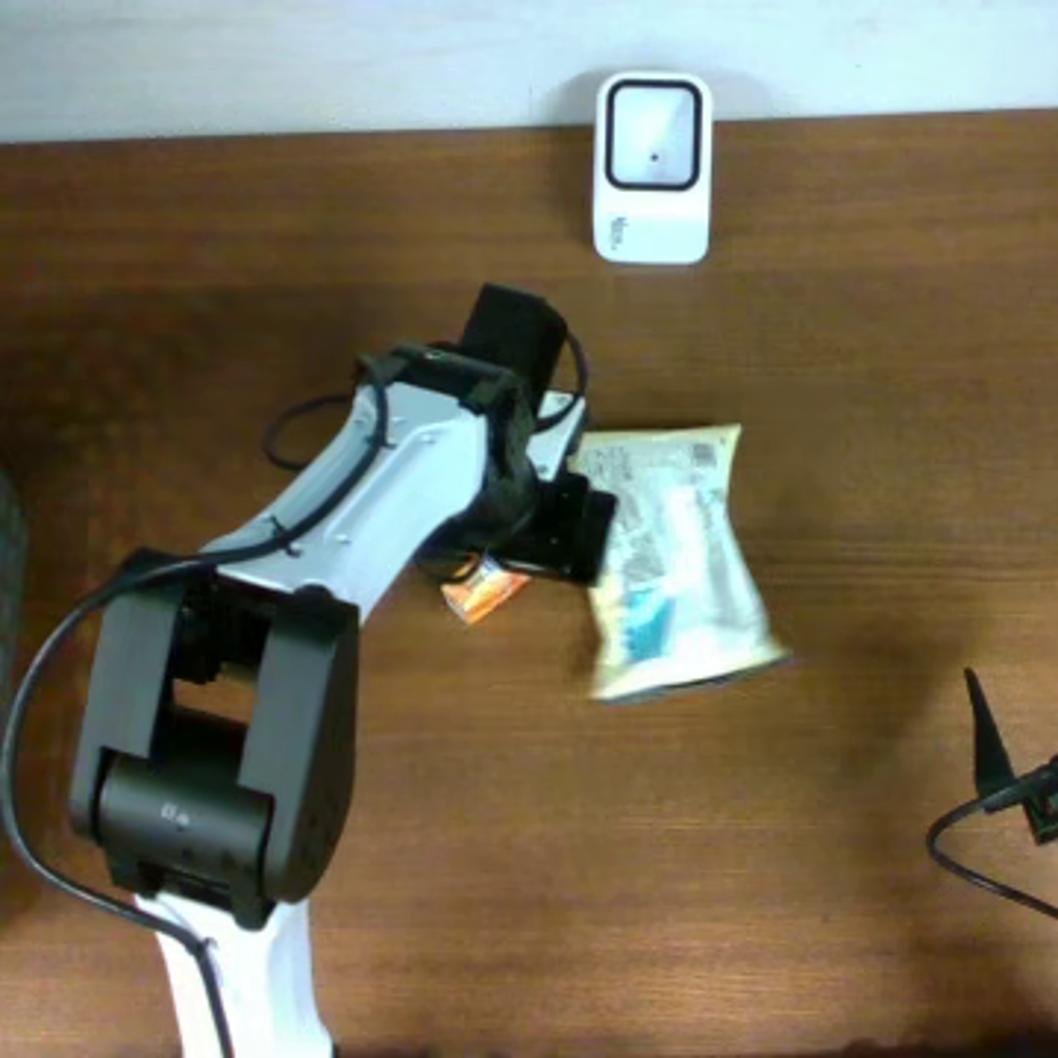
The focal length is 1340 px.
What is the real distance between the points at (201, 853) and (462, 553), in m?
0.359
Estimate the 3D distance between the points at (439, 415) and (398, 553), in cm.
7.4
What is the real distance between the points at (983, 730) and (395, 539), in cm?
34.3
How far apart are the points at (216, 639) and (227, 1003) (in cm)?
17.0
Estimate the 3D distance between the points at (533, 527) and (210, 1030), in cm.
34.6
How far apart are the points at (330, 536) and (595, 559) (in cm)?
32.4
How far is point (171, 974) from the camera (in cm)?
58.1
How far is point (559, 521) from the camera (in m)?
0.844
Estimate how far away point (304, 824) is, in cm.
50.6
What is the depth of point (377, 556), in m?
0.576
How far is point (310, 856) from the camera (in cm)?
52.3
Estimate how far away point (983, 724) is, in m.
0.737
